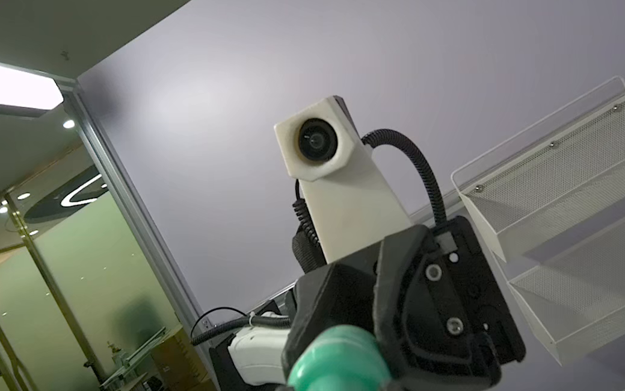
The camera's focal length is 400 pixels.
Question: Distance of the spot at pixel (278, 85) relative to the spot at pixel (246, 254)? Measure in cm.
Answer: 30.0 centimetres

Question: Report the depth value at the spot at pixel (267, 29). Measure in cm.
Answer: 72.5 centimetres

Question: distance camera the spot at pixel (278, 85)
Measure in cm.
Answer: 73.4 centimetres

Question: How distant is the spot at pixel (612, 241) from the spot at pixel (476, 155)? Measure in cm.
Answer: 25.8 centimetres

